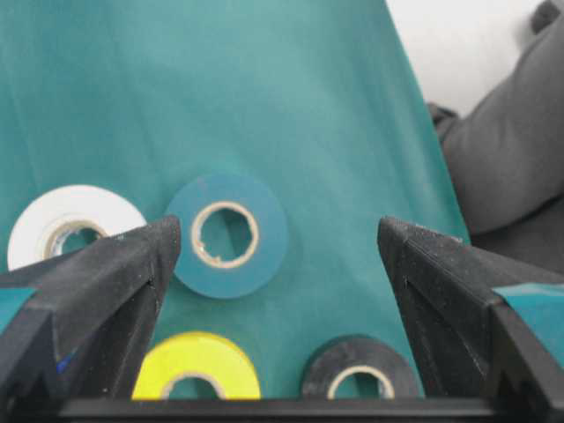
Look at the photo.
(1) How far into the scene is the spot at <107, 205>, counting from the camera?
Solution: From where the picture was taken, the spot at <107, 205> is about 31.3 centimeters away.
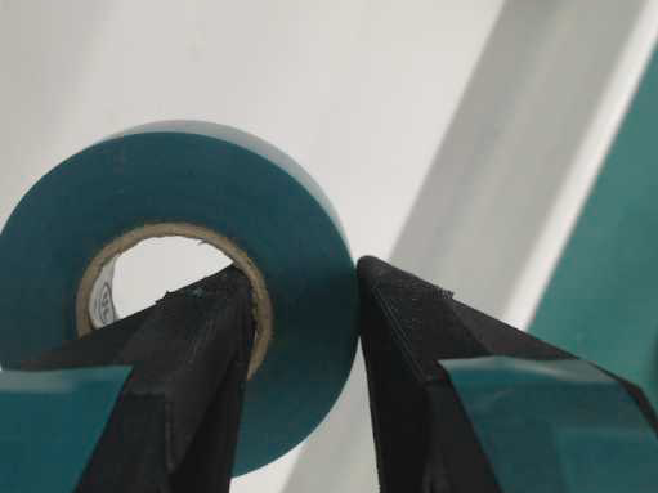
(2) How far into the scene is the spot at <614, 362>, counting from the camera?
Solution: From where the picture was taken, the spot at <614, 362> is about 10.5 centimeters away.
